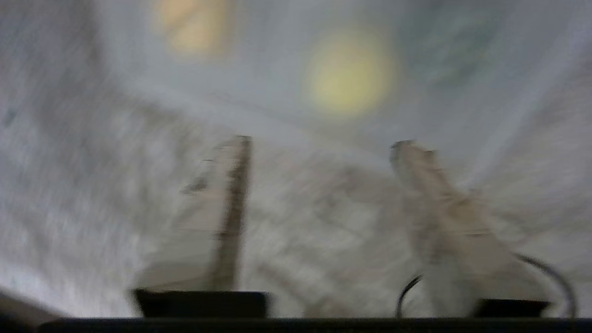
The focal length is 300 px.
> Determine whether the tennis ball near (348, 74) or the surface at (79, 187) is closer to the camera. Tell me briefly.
the tennis ball near (348, 74)
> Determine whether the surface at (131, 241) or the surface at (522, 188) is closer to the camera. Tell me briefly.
the surface at (522, 188)
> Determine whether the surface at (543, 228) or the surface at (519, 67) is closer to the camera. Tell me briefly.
the surface at (519, 67)
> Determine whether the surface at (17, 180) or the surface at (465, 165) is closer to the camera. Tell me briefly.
the surface at (465, 165)
